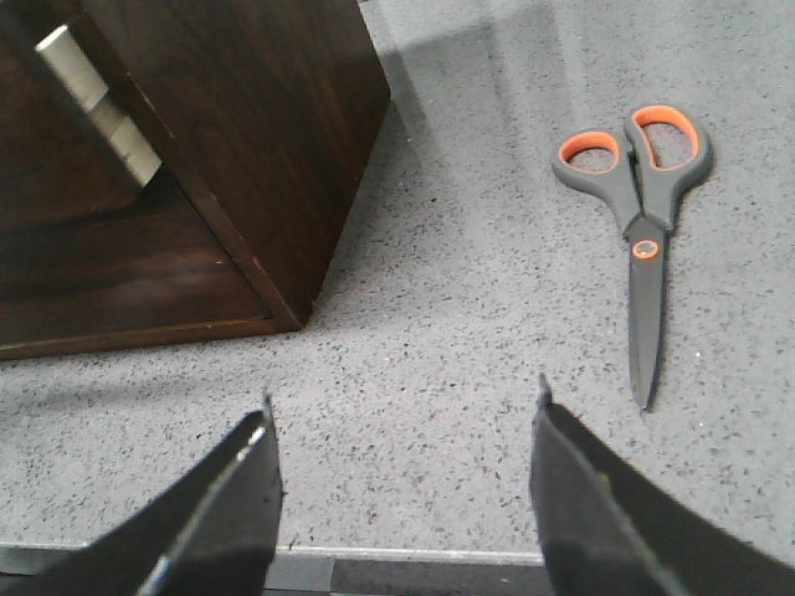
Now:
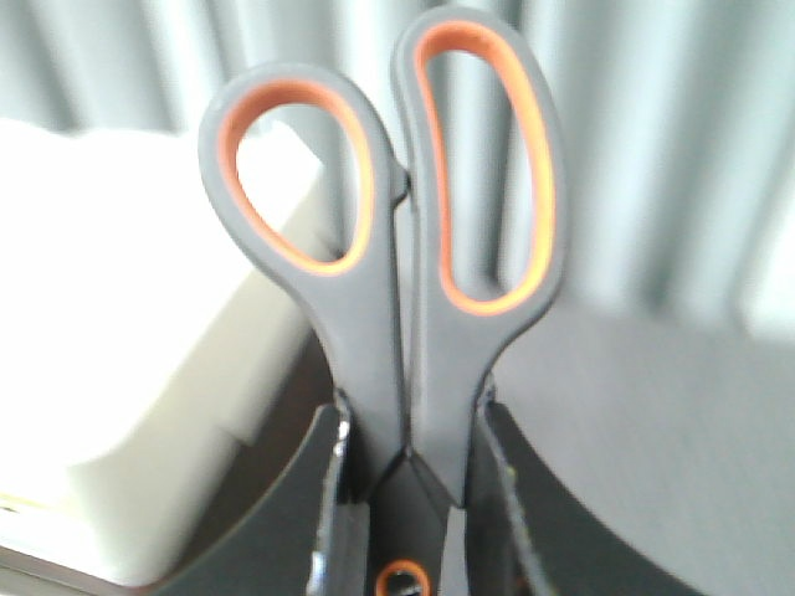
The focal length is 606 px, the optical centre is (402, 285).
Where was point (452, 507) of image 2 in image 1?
moved
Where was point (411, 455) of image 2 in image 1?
moved
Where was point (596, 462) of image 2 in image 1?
out of view
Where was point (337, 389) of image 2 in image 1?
moved
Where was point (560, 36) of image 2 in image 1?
out of view
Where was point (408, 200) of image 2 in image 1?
moved
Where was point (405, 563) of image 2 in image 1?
moved
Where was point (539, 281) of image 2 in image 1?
moved
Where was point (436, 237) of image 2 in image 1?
moved
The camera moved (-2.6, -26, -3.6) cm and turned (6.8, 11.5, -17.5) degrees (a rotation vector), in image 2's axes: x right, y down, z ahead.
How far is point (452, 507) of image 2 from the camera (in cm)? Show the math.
In image 1: it moved, so can't triangulate
Depth by eye ≈ 12.3 cm
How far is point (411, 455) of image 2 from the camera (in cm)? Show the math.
In image 1: it moved, so can't triangulate
Depth by eye ≈ 12.1 cm
